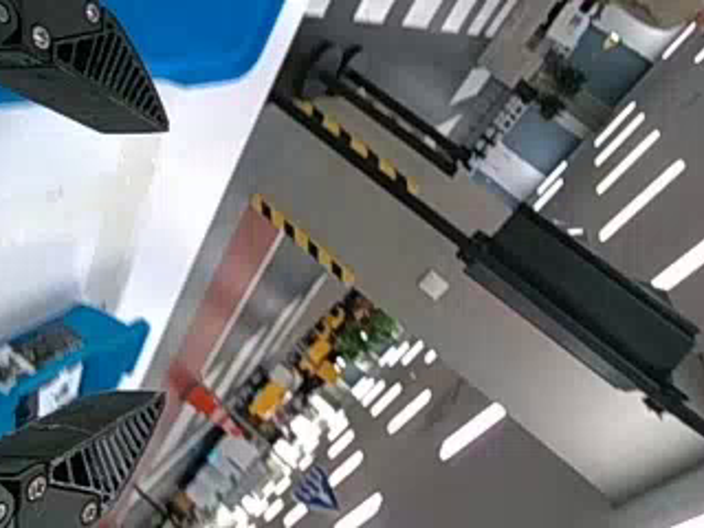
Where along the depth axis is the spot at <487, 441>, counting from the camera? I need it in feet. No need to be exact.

15 ft

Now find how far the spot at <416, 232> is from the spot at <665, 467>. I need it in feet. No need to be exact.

6 ft

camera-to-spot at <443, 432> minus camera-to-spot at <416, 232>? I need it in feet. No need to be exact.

11 ft

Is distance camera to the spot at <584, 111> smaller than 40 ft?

yep

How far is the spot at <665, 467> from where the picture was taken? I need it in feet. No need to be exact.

8 ft

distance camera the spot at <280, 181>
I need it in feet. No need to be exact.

9 ft

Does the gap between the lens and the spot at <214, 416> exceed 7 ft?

yep

